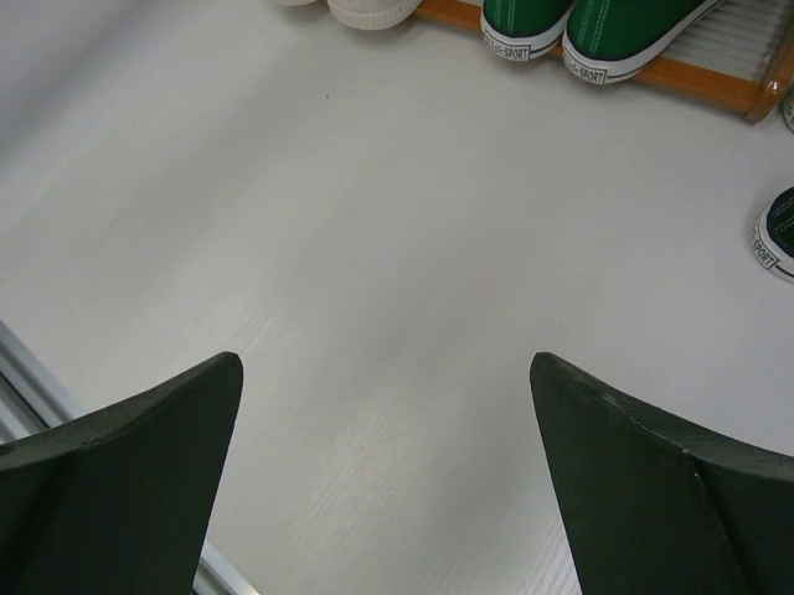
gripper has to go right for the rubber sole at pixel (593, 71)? Yes.
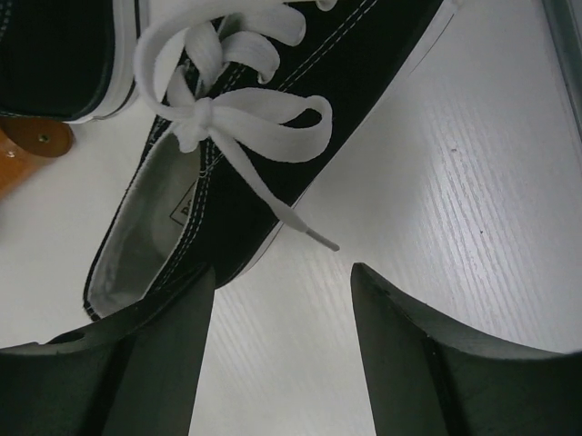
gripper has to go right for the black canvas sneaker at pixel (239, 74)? No.
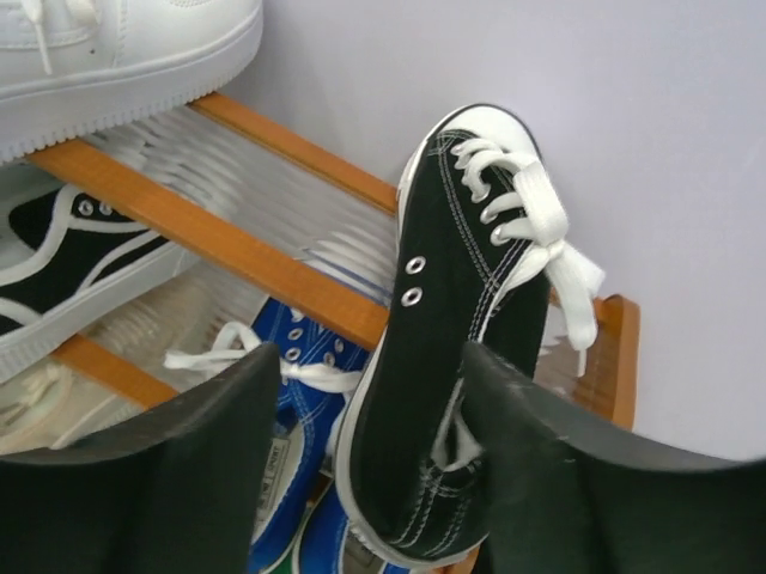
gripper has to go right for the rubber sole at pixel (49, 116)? No.
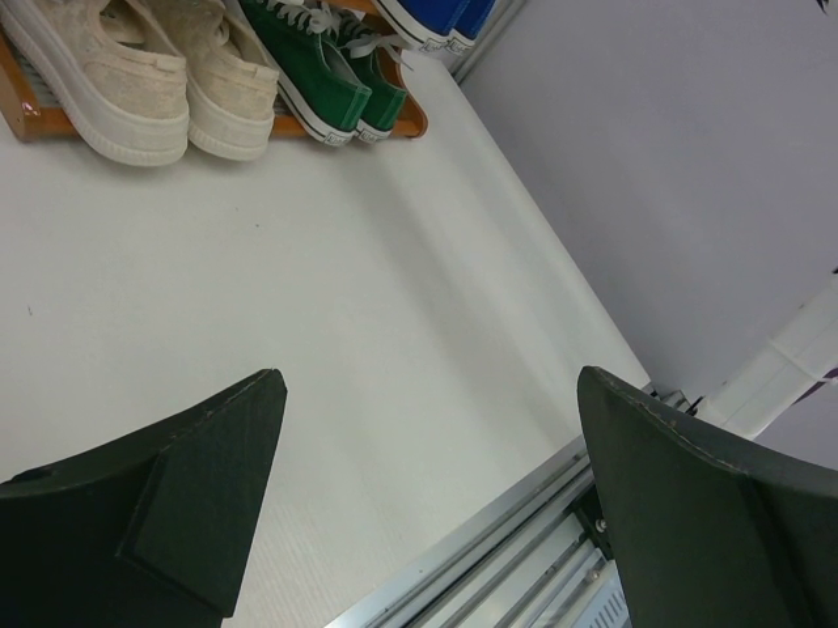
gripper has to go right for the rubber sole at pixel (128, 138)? No.
